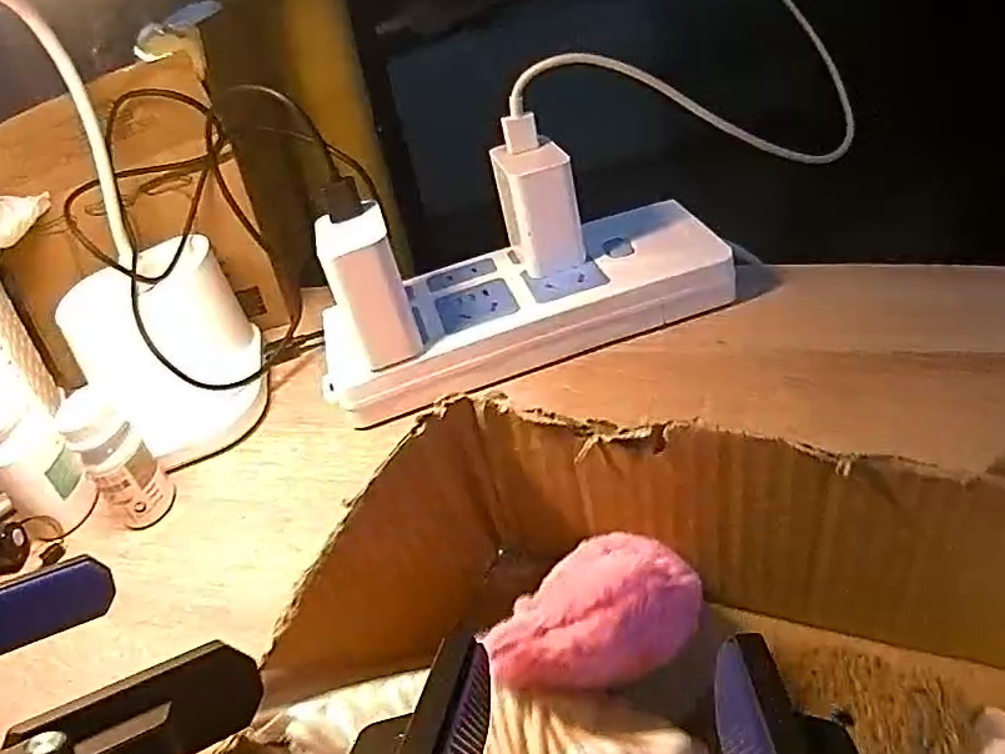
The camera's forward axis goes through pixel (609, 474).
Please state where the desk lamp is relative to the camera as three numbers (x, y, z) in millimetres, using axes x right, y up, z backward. (-191, 20, -326)
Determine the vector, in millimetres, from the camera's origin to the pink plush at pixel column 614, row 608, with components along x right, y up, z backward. (3, -33, -160)
